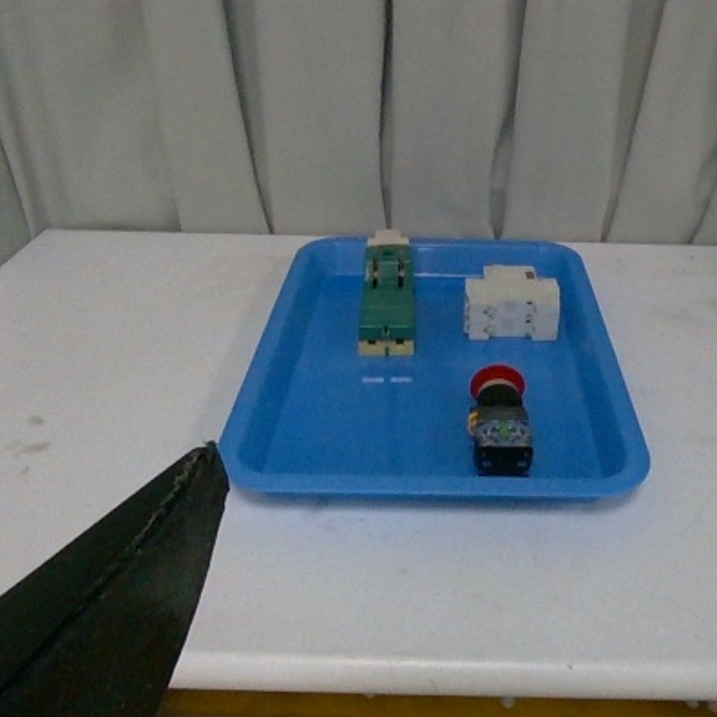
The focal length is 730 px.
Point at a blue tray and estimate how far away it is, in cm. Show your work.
Pixel: (330, 419)
Opposite edges: (250, 364), (620, 373)
Span in pixels = sqrt((620 - 250)**2 + (373 - 364)**2) = 370 px
True span ~ 25.7 cm
Distance = focal length * true span / span in pixels = 730 * 25.7 / 370 = 50.7 cm
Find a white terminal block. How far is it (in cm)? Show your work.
Pixel: (511, 301)
Opposite edges: (466, 302), (558, 302)
Span in pixels = 558 - 466 = 92 px
True span ~ 7.4 cm
Distance = focal length * true span / span in pixels = 730 * 7.4 / 92 = 58.7 cm
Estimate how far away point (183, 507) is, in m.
0.086
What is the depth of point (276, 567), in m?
0.398
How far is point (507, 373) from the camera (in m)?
0.498
